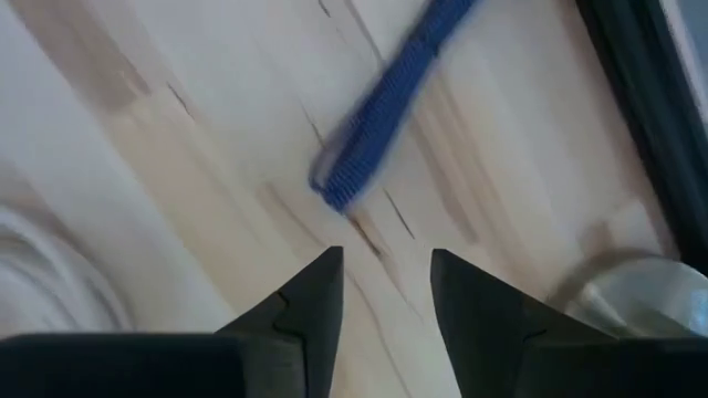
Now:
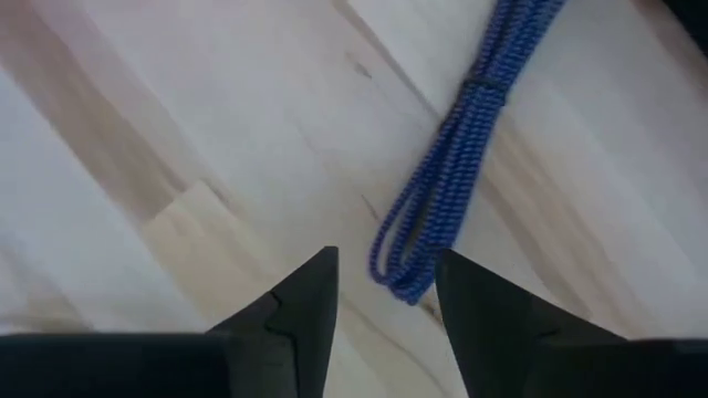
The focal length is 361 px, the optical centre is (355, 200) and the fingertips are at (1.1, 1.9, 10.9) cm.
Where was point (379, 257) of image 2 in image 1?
[319, 173]
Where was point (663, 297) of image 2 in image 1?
[531, 229]
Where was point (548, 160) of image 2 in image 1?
[465, 110]
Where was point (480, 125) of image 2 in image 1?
[416, 73]
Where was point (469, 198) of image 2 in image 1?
[398, 133]
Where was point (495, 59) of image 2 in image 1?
[435, 17]
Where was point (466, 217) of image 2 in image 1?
[394, 147]
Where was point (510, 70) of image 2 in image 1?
[446, 28]
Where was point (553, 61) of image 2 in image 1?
[482, 27]
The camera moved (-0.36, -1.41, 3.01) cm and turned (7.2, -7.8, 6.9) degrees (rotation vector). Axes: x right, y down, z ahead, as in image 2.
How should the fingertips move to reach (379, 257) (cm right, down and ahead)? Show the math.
Same point in image 1: (319, 173)
Lens distortion: small
Without the rotation = (319, 173) rotated by (-7.2, 7.8, -6.9) degrees = (368, 220)
Parallax in y = 220 - 257 = -37 px
Pixels from centre = 220 - 200 = 20 px
Depth = (focal length * move down - pixels from centre * move ahead) / parallax = (361 * (-1.41) - 20 * 3.01) / (-37) = (-509.01 - 60.2) / (-37) = -569.21 / (-37) = 15.4 cm
Right of the camera = (x - centre x) * depth / focal length = (379 - 355) * 15.4 / 361 = 1.0 cm
Down from the camera = (y - centre y) * depth / focal length = (257 - 200) * 15.4 / 361 = 2.4 cm
Offset = (right, down, depth) - fingertips = (1.0, 2.4, 15.4) - (1.1, 1.9, 10.9) = (-0.1, 0.5, 4.5) cm
Would closing now pinch that exact spot? no
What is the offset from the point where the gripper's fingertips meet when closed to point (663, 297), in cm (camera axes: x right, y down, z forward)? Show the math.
Same point in image 1: (531, 229)
Lens distortion: small
Without the rotation = (531, 229) rotated by (-7.2, 7.8, -6.9) degrees = (605, 253)
Parallax in x = 605 - 663 = -58 px
Pixels from centre = 605 - 355 = 250 px
Depth = (focal length * move right - pixels from centre * move ahead) / parallax = (361 * (-0.36) - 250 * 3.01) / (-58) = (-129.96 - 752.5) / (-58) = -882.46 / (-58) = 15.2 cm
Right of the camera: about 13.1 cm
Down from the camera: about 4.2 cm
Offset = (right, down, depth) - fingertips = (13.1, 4.2, 15.2) - (1.1, 1.9, 10.9) = (12.0, 2.3, 4.3) cm
Would closing now pinch that exact spot? no
